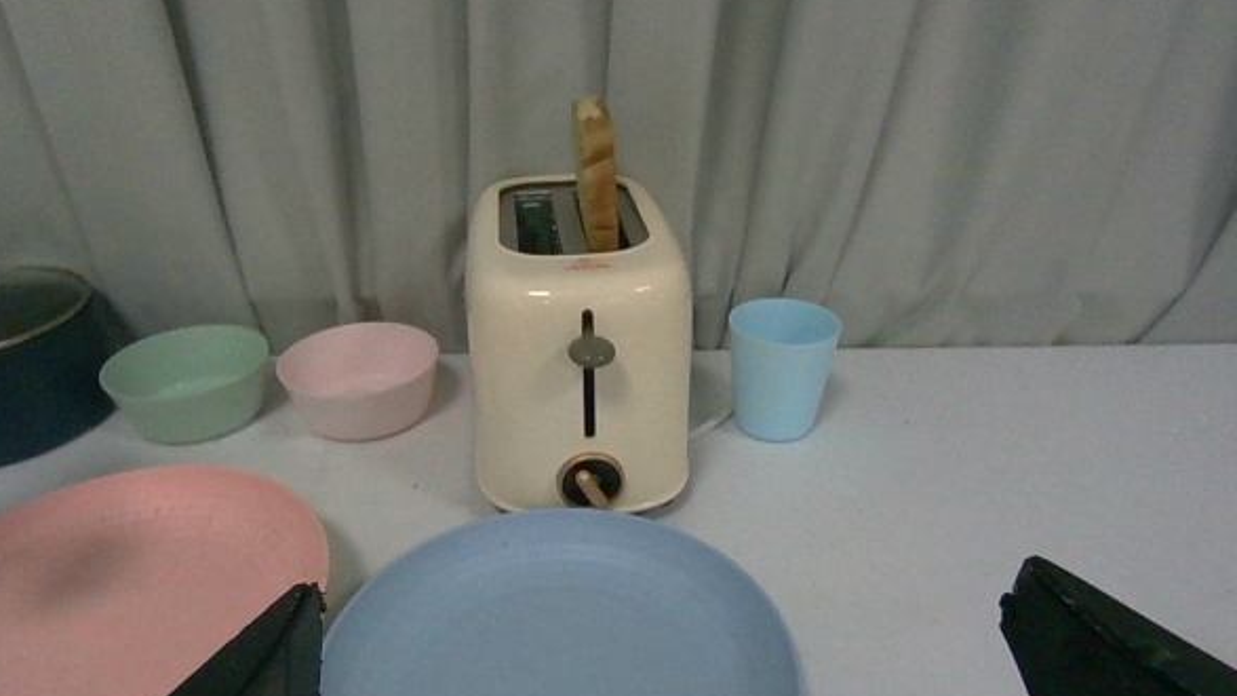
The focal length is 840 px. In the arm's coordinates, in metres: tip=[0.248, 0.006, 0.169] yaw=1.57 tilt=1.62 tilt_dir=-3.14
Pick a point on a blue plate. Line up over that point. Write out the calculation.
Blue plate: at (559, 694)
Where the gripper would land: below the picture
Gap right in the picture ≈ -0.017 m
Gap up in the picture ≈ 0.214 m
Picture right, in the arm's axes = (cos(yaw), sin(yaw)) = (cos(1.57), sin(1.57)) = (0.001, 1.000)
Picture up, in the arm's axes = (-sin(yaw), cos(yaw)) = (-1.000, 0.001)
Move = gap right × picture right + gap up × picture up = -0.017 × (0.001, 1.000) + 0.214 × (-1.000, 0.001) = (-0.214, -0.017) m
Target = tip + move = (0.248, 0.006) + (-0.214, -0.017) = (0.034, -0.011) m
Length of the move = √((-0.214)² + (-0.017)²) = 0.215 m
Already lined up (within 0.02 m)? 0.215 ≥ 0.02, so no
